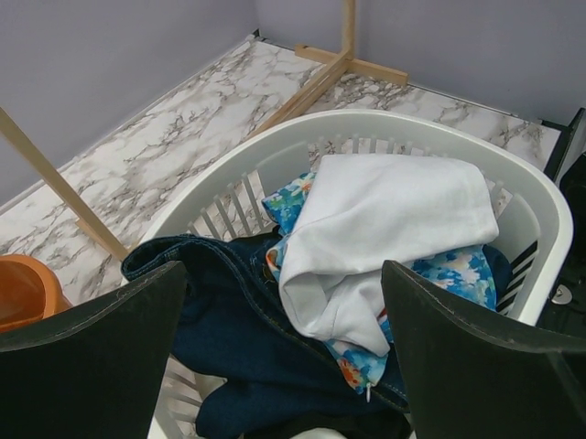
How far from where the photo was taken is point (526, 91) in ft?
2.158

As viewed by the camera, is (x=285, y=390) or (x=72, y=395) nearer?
(x=72, y=395)

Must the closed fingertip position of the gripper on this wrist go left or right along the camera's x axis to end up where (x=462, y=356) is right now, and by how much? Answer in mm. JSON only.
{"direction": "right", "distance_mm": 42}

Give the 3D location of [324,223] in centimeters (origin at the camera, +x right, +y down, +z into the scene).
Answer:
(2.4, 0.0, 30.1)

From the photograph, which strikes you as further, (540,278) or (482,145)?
(482,145)

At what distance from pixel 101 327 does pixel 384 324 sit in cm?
25.3

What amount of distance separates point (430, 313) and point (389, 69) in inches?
28.77

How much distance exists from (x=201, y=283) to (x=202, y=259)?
0.092 ft

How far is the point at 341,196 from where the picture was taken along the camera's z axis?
0.338m

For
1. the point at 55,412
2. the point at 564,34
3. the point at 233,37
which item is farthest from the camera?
the point at 233,37

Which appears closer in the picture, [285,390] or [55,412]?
[55,412]

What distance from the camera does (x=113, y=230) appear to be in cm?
55.8

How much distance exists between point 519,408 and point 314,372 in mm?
273

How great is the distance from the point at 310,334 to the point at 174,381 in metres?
0.164

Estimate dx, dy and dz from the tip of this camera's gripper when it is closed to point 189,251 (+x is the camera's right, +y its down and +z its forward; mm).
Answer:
(-85, 5, 158)

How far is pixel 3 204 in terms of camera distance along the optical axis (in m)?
0.614

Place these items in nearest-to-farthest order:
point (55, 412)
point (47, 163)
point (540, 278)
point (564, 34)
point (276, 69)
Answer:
point (55, 412)
point (540, 278)
point (47, 163)
point (564, 34)
point (276, 69)

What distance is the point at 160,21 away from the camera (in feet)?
2.325

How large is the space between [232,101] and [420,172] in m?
0.513

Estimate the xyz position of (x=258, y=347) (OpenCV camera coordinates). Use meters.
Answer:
(-0.033, 0.110, 0.316)

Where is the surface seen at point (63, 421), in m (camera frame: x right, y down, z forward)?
(-0.048, 0.041, 0.074)

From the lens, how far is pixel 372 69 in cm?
73.8

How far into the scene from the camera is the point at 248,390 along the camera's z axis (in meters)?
0.300

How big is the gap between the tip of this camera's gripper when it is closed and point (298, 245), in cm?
13.2

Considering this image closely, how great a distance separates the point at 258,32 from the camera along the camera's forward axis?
37.03 inches

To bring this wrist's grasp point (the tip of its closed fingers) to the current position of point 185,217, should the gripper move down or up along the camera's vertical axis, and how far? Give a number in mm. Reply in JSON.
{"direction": "up", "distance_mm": 26}

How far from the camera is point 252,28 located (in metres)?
0.916
